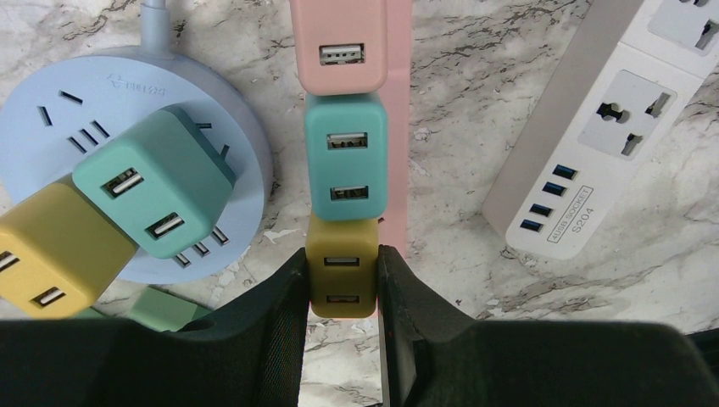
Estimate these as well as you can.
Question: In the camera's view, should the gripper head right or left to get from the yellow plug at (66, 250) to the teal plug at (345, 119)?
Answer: right

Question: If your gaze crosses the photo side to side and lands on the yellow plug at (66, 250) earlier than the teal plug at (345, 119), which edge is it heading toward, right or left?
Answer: right

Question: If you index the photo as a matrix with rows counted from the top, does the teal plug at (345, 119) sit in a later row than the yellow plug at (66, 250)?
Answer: no

